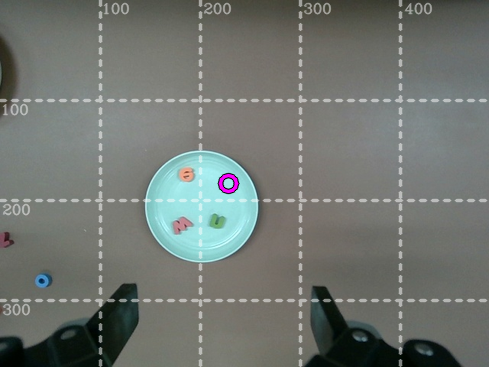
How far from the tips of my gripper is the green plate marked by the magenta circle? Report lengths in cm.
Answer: 37.3
